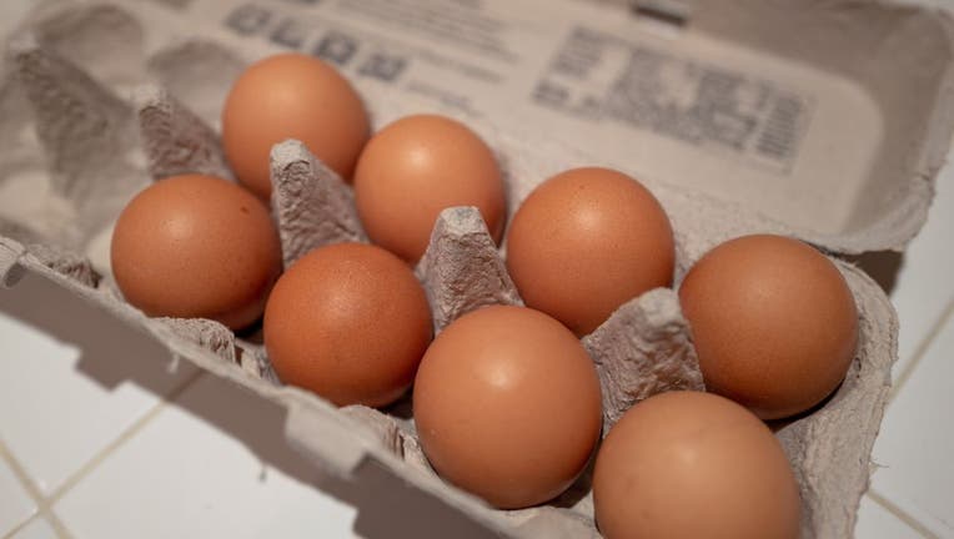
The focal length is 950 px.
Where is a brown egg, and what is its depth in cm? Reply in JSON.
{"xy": [507, 406], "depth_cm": 21.7}
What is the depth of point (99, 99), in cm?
30.9
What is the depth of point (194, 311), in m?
0.256
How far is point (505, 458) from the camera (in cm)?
21.9
